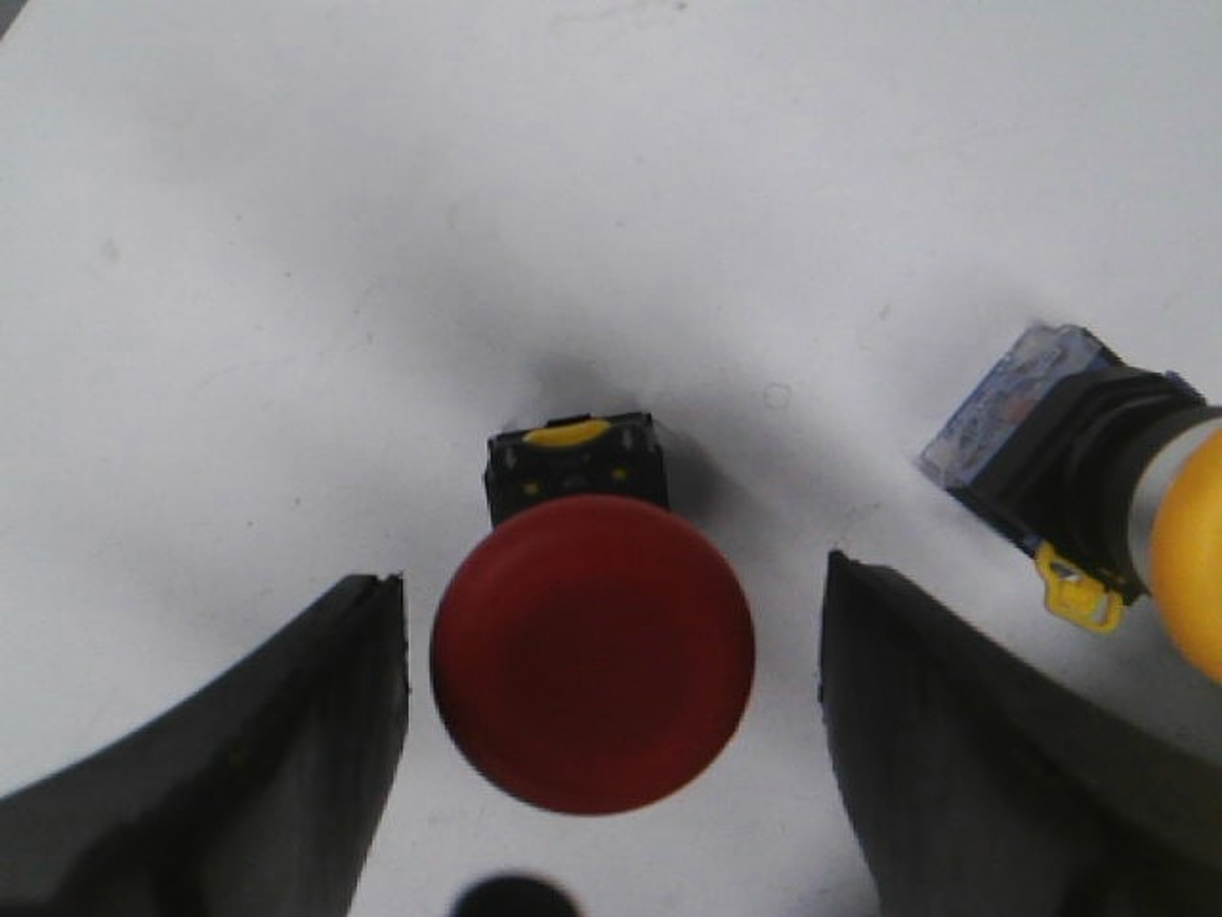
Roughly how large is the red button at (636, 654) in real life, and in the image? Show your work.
Actual size: about 3.8 cm
Opposite edges: (432, 654), (753, 654)
Size in the image = 753 - 432 = 321 px
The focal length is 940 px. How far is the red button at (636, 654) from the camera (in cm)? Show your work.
Depth = focal length * actual size / size in the image = 940 * 3.8 / 321 = 11.1 cm
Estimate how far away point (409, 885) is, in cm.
19.6
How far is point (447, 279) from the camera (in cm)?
17.7
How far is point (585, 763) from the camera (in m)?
0.11
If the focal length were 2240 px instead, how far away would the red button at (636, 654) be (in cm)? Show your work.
Depth = focal length * actual size / size in the image = 2240 * 3.8 / 321 = 26.5 cm
